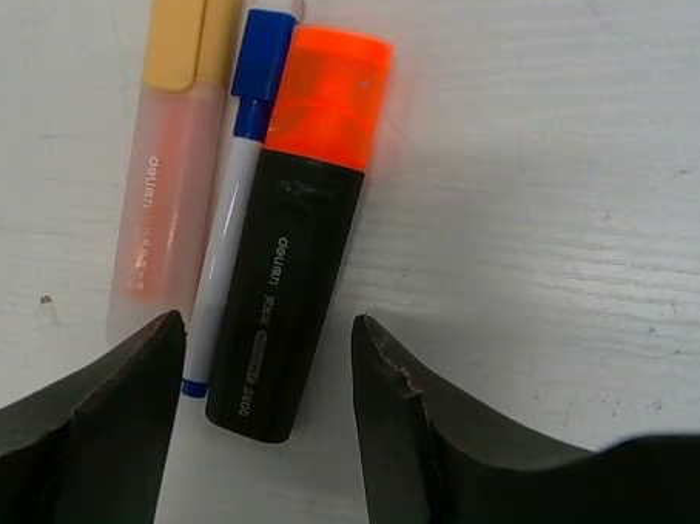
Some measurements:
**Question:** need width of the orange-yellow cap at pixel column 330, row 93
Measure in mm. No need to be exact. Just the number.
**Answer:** 25

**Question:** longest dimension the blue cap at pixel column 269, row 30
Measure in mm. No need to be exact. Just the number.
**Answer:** 32

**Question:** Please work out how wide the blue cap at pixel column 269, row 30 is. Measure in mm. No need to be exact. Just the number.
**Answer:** 12

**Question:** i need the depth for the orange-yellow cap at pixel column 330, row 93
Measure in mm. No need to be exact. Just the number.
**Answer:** 145

